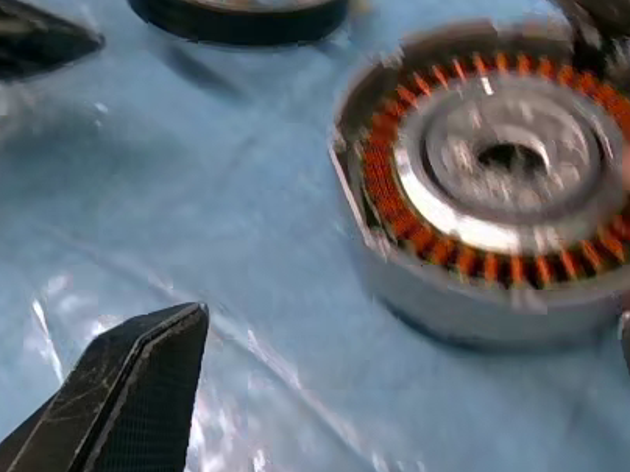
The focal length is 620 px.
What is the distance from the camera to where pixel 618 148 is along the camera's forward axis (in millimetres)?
155

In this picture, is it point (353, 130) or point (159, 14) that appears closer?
point (353, 130)

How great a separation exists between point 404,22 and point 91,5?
13.4 centimetres

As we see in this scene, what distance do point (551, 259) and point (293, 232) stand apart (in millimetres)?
78

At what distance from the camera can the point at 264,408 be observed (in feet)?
0.520

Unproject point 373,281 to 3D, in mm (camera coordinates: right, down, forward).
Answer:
(16, 13, 169)

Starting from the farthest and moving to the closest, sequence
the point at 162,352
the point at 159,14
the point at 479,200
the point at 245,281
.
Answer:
the point at 159,14
the point at 245,281
the point at 479,200
the point at 162,352

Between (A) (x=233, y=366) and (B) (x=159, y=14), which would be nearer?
(A) (x=233, y=366)

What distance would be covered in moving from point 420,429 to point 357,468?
0.018 meters

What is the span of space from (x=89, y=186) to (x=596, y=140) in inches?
6.22

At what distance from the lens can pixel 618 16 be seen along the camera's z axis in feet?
0.478

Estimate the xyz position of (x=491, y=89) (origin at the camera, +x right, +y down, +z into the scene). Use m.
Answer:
(0.049, -0.041, 0.172)

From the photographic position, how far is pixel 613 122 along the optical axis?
15.9 cm

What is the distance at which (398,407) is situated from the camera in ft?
0.507

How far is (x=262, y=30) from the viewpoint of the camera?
0.211m

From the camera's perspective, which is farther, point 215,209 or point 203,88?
point 203,88

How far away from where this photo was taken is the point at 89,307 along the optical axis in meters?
0.183

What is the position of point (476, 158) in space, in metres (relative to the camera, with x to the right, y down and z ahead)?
(0.043, -0.020, 0.162)

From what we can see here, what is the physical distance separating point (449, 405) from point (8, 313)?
130 millimetres

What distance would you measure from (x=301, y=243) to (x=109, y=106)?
0.099m

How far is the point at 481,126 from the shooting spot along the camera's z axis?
0.167 meters

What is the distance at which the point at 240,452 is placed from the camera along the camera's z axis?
0.152 metres

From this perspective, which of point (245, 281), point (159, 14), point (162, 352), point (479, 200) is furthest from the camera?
point (159, 14)
